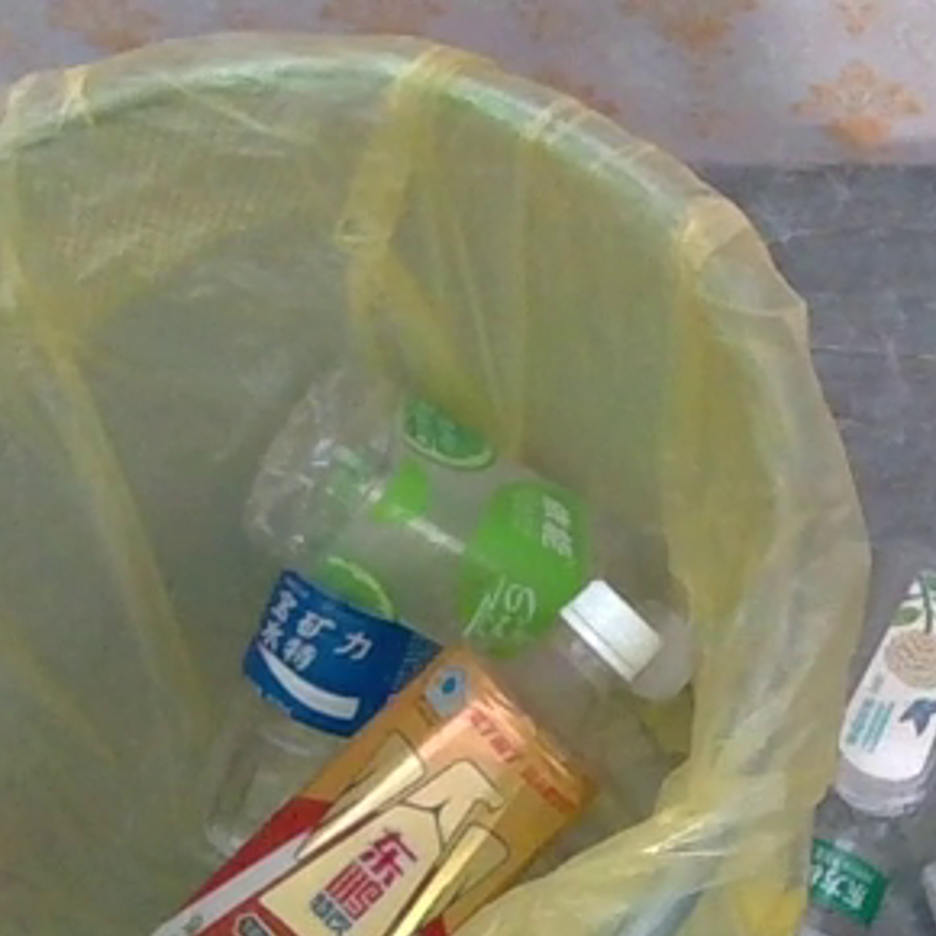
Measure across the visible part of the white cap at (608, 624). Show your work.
Real span ~ 3.0 cm
Endpoints: (577, 593), (648, 664)
Apparent span = sqrt((648 - 577)**2 + (664 - 593)**2) = 100 px
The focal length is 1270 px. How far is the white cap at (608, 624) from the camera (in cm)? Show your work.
Depth = focal length * real span / apparent span = 1270 * 3.0 / 100 = 38.1 cm
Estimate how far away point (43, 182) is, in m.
0.330
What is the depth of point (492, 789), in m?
0.357
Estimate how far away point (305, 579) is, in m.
0.445
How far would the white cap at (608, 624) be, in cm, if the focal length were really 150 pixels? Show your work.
Depth = focal length * real span / apparent span = 150 * 3.0 / 100 = 4.5 cm
